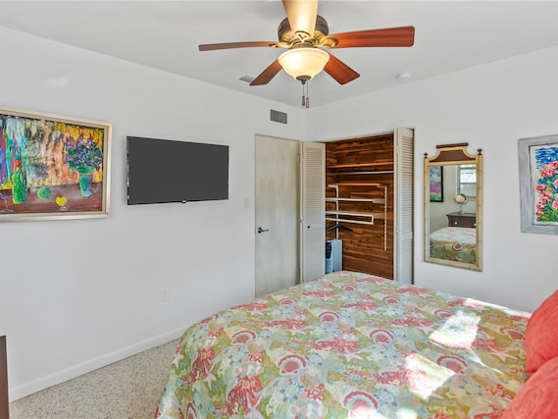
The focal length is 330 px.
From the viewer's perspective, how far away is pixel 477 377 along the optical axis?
1244 millimetres

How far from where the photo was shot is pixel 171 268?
3072 millimetres

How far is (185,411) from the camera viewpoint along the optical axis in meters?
1.59

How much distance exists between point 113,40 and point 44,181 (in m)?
1.10

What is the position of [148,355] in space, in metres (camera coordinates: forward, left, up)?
(2.82, 1.11, -1.24)

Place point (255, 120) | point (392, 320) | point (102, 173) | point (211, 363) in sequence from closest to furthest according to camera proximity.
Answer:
1. point (211, 363)
2. point (392, 320)
3. point (102, 173)
4. point (255, 120)

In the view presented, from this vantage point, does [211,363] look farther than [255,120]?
No

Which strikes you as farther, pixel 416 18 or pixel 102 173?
pixel 102 173

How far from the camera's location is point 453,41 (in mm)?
2385

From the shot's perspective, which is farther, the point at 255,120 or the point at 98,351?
the point at 255,120

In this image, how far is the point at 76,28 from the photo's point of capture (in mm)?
2198

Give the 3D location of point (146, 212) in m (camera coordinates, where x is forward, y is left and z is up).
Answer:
(2.90, 1.16, -0.03)

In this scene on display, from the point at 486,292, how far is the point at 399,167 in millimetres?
1348

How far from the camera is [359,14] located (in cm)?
198

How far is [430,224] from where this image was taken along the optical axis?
3.20 metres

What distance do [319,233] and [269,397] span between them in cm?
313

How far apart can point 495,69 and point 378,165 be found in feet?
6.49

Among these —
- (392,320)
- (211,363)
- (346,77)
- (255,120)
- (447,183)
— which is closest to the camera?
(211,363)

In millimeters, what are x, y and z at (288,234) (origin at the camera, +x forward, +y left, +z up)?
(4183, -126, -311)

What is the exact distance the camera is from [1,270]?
2184mm

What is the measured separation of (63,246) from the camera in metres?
2.44

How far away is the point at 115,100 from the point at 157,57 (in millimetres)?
488

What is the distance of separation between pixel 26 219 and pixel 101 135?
79 cm
